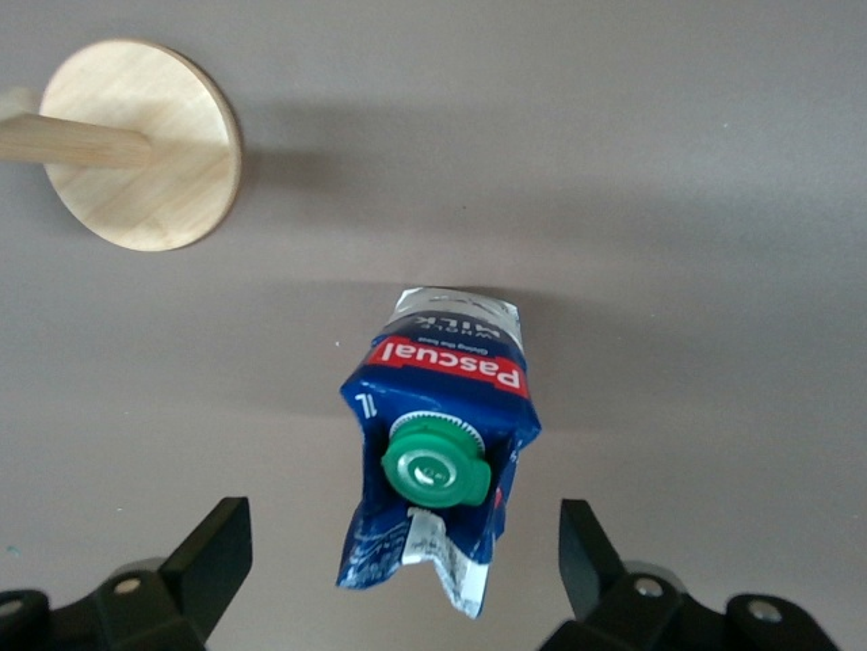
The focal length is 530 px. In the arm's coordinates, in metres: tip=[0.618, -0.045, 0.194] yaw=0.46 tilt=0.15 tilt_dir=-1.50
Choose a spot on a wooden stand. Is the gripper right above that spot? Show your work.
Wooden stand: at (133, 136)
Going straight down, the gripper lands at: (409, 507)
Error right in the picture ≈ -0.175 m
Error up in the picture ≈ 0.144 m
Picture right, in the arm's axes = (cos(yaw), sin(yaw)) = (cos(0.46), sin(0.46)) = (0.896, 0.444)
Picture up, in the arm's axes = (-sin(yaw), cos(yaw)) = (-0.444, 0.896)
Move = error right × picture right + error up × picture up = -0.175 × (0.896, 0.444) + 0.144 × (-0.444, 0.896) = (-0.221, 0.051) m
New position = tip + move = (0.618, -0.045) + (-0.221, 0.051) = (0.397, 0.006) m
Length of the move = √((-0.221)² + 0.051²) = 0.227 m
Lined up (within 0.02 m)? 0.227 ≥ 0.02, so no
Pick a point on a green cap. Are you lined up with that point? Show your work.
Green cap: at (435, 464)
Going straight down, the gripper lands at: (409, 507)
Error right in the picture ≈ 0.010 m
Error up in the picture ≈ 0.020 m
Picture right, in the arm's axes = (cos(yaw), sin(yaw)) = (cos(0.46), sin(0.46)) = (0.896, 0.444)
Picture up, in the arm's axes = (-sin(yaw), cos(yaw)) = (-0.444, 0.896)
Move = error right × picture right + error up × picture up = 0.010 × (0.896, 0.444) + 0.020 × (-0.444, 0.896) = (0.000, 0.022) m
New position = tip + move = (0.618, -0.045) + (0.000, 0.022) = (0.618, -0.023) m
Length of the move = √(0.000² + 0.022²) = 0.022 m
Lined up (within 0.02 m)? 0.022 ≥ 0.02, so no
